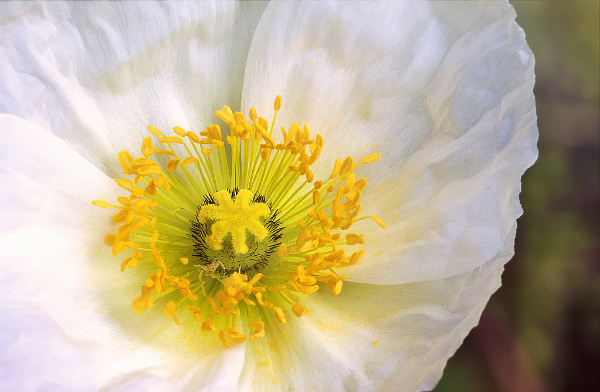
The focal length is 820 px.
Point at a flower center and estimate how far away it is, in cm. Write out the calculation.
Location: (236, 223)
Endpoints: (107, 235), (378, 218)
Size in pixels = √((378 − 107)² + (235 − 218)²) = 272 px
Actual size ≈ 3.0 cm
Distance = focal length × actual size / size in pixels = 820 × 3.0 / 272 = 9.0 cm
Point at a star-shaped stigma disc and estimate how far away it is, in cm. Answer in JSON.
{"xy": [234, 219], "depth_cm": 8.9}
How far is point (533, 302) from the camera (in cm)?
8.6
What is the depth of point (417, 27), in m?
0.089
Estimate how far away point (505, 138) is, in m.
0.083
